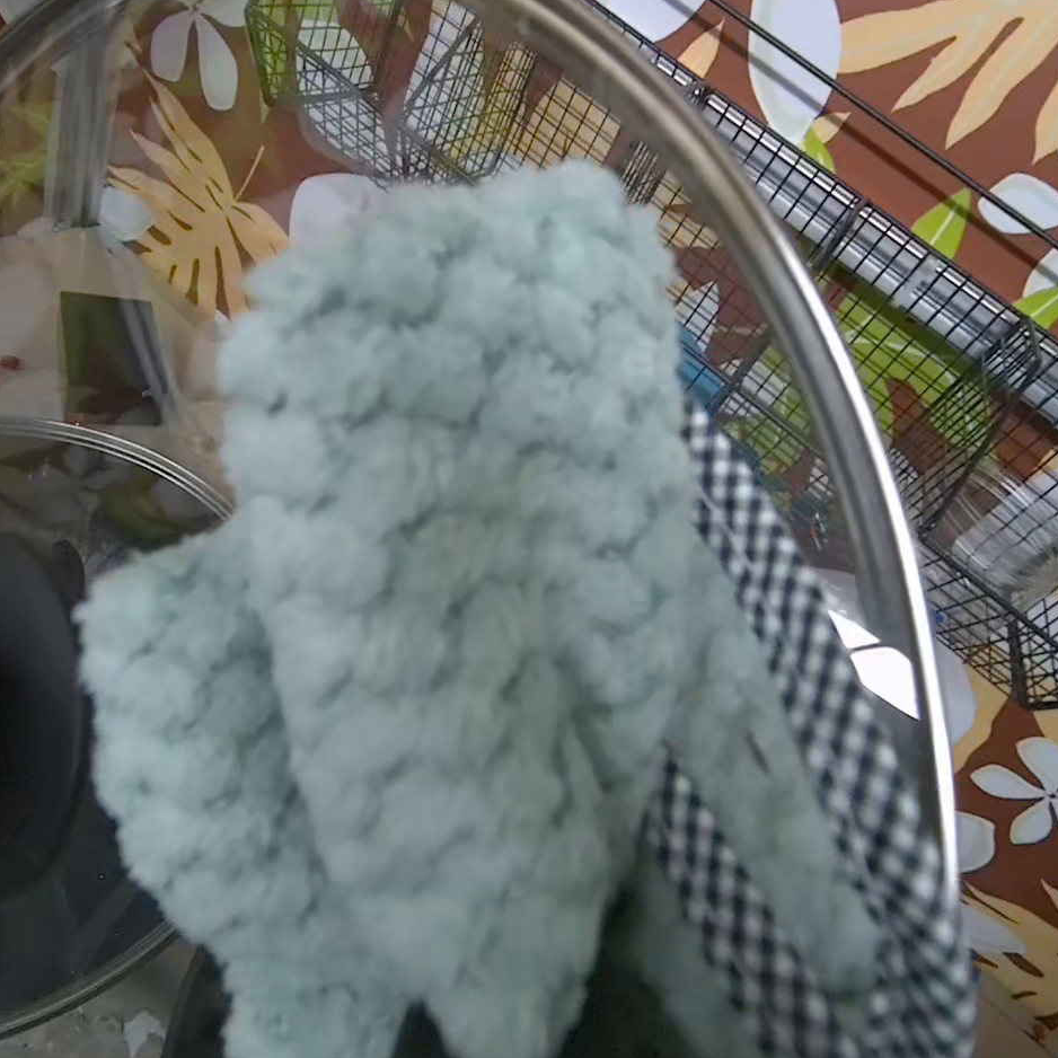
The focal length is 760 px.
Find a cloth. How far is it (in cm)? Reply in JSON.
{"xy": [416, 684], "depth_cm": 6.4}
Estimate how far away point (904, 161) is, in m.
0.455
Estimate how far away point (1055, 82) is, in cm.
40.9
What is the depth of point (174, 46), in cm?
16.8
